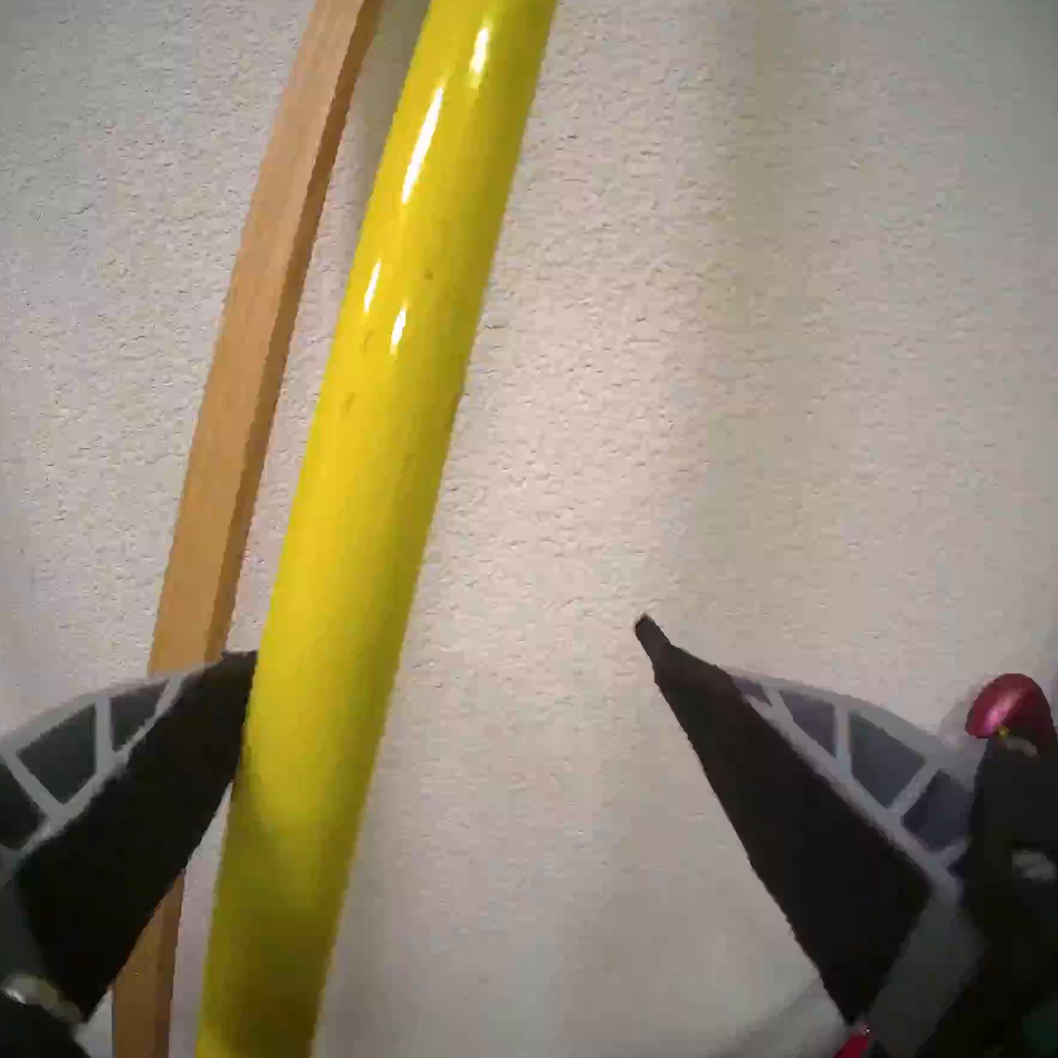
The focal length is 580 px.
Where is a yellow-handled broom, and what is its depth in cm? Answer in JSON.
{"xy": [375, 420], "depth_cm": 8.0}
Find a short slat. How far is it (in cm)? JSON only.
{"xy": [244, 420], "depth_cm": 19.1}
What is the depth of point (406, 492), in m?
0.083
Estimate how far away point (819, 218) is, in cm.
22.8
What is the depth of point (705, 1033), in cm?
29.0
